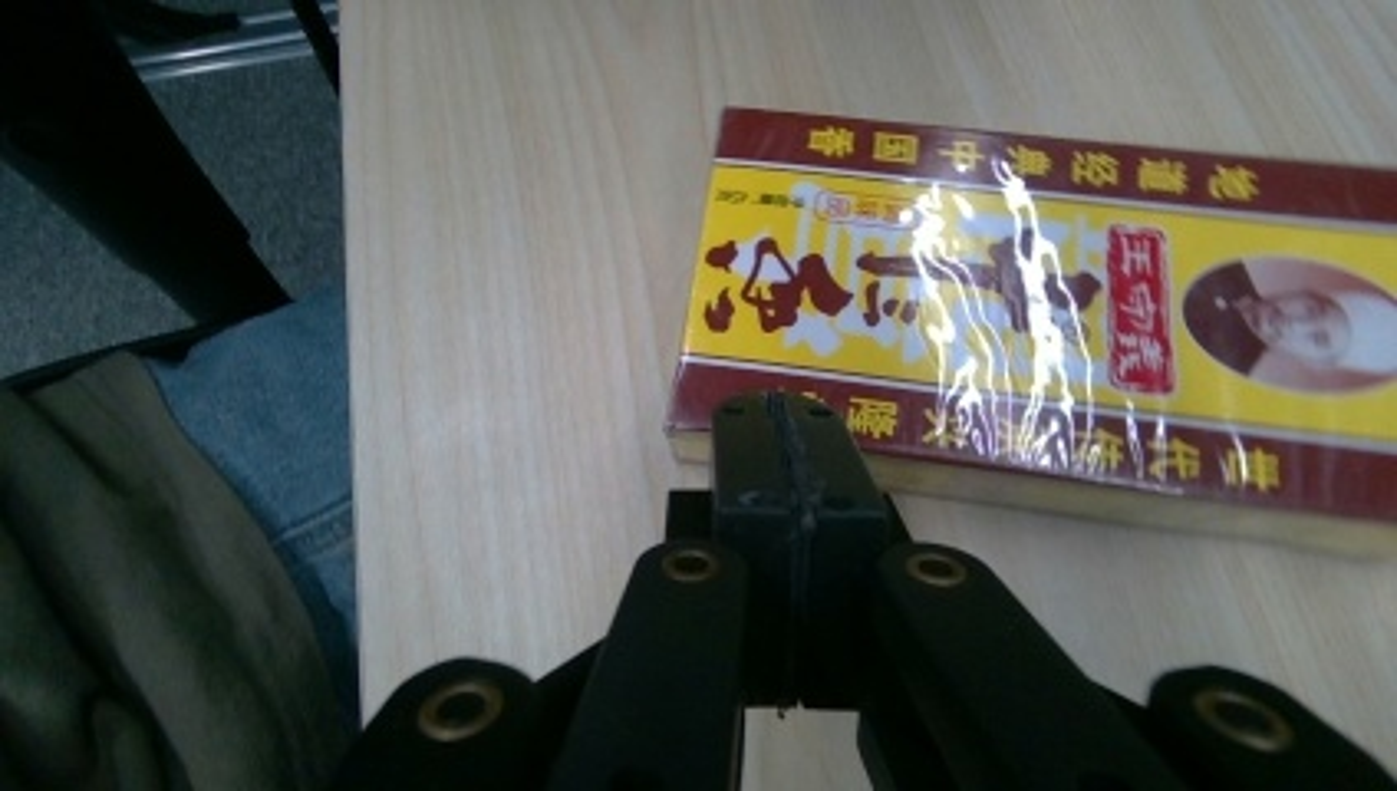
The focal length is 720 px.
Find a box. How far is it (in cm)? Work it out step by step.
Location: (1085, 321)
Edge pixels: (1028, 506), (1075, 143)
Apparent size = √((1075 - 1028)² + (506 - 143)²) = 366 px
Actual size ≈ 6.0 cm
Distance from the camera = focal length · actual size / apparent size = 720 · 6.0 / 366 = 11.8 cm
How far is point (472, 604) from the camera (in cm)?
12.7
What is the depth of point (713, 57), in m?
0.159
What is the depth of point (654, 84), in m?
0.158
